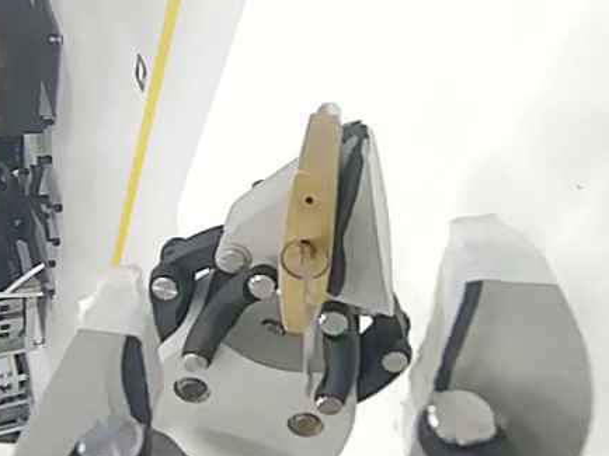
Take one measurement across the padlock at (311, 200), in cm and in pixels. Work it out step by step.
True size ≈ 5.6 cm
Edges: (299, 331), (320, 109)
Size in the image = √((320 − 299)² + (331 − 109)²) = 223 px
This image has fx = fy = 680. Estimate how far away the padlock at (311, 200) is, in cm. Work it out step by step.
Depth = focal length × true size / size in the image = 680 × 5.6 / 223 = 17.1 cm
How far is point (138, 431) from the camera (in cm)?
9.3
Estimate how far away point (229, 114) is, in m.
0.611
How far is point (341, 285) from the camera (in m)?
0.180
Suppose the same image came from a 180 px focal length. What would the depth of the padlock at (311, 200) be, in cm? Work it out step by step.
Depth = focal length × true size / size in the image = 180 × 5.6 / 223 = 4.5 cm
